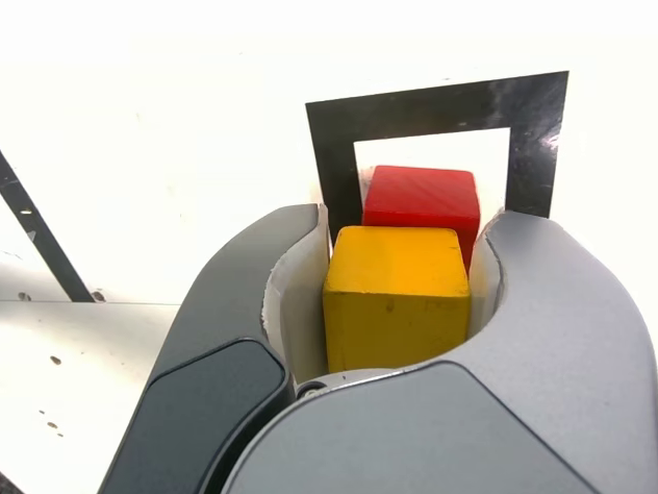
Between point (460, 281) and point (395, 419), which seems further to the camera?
point (460, 281)

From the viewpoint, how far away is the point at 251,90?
16.8cm

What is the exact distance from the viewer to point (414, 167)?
17.1 centimetres

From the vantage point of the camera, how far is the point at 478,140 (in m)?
0.160

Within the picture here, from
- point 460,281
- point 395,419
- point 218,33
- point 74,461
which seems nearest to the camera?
point 395,419

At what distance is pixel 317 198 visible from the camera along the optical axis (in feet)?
0.622

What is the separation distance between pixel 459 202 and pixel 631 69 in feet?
0.238

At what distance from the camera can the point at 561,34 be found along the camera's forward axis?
13.6 cm

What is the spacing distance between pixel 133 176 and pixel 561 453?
0.210 m

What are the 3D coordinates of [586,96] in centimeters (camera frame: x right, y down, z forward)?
(9.2, -5.4, 14.4)

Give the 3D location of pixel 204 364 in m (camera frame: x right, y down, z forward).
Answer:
(-0.022, 0.020, 0.071)

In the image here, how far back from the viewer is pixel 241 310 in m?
0.081

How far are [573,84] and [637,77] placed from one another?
0.020 m

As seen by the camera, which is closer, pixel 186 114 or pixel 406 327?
pixel 406 327

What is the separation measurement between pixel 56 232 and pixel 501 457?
0.871 feet

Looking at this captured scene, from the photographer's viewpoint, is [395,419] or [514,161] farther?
[514,161]

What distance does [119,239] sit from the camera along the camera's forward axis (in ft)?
0.757

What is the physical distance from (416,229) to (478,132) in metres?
0.056

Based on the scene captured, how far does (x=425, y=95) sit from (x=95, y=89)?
0.478ft

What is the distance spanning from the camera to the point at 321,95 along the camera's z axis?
0.535ft

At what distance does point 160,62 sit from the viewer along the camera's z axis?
0.169 metres

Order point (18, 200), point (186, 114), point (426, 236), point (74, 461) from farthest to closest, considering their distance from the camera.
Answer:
1. point (74, 461)
2. point (18, 200)
3. point (186, 114)
4. point (426, 236)

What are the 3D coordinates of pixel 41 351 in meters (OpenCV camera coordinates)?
(-0.228, 0.083, 0.317)
